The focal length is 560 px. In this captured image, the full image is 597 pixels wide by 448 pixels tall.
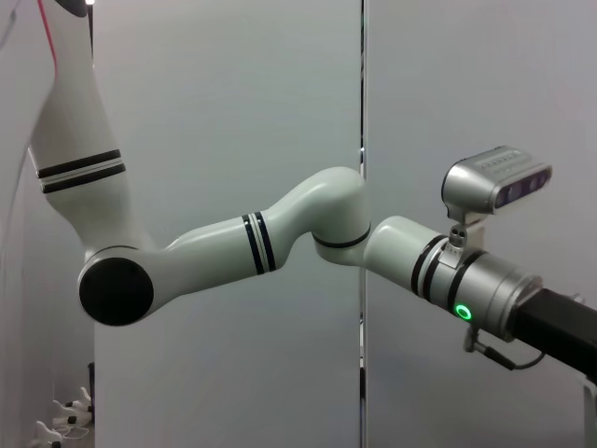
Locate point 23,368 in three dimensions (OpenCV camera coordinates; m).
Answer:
(-1.247, 0.633, 2.532)

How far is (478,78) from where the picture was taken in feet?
2.595

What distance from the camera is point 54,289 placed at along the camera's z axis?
2.757 meters

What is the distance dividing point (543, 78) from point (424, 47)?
0.167 metres

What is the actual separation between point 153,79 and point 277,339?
0.417 m

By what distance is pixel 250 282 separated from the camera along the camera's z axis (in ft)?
2.711

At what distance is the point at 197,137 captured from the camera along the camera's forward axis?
2.693 feet

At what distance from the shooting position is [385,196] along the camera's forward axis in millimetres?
806

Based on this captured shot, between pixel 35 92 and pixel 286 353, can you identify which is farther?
pixel 286 353

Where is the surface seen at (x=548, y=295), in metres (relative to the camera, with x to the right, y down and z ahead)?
(0.211, 0.060, 0.493)

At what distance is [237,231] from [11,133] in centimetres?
24.2

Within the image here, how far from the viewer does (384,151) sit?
31.68 inches

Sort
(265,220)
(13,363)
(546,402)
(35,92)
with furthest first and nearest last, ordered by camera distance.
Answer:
(13,363) > (546,402) > (265,220) > (35,92)

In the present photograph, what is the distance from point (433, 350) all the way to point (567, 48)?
457 millimetres

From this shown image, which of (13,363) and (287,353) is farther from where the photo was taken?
(13,363)

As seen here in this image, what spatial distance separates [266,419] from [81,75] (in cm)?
56.0

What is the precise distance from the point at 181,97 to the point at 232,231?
351 mm

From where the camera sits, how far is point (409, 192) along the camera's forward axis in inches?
31.62

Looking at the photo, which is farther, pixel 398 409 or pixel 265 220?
pixel 398 409

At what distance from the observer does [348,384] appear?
0.819 meters

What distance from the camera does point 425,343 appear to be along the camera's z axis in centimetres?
80.5

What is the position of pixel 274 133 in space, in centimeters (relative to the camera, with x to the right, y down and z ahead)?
(-4.3, -13.4, 81.5)

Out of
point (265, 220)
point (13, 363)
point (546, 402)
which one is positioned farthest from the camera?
point (13, 363)
